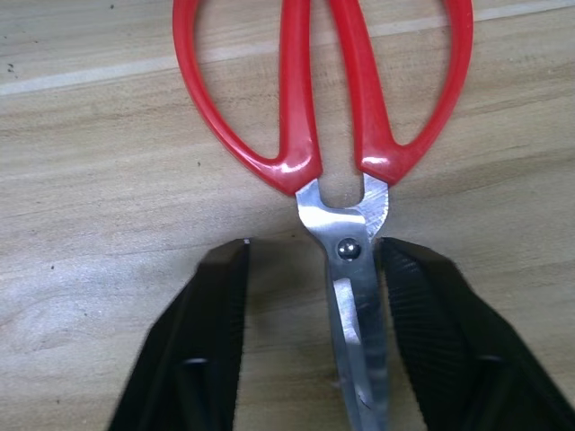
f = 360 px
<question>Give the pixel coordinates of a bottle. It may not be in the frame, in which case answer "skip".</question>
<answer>skip</answer>
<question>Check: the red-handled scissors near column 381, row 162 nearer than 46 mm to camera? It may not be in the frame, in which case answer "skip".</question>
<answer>no</answer>
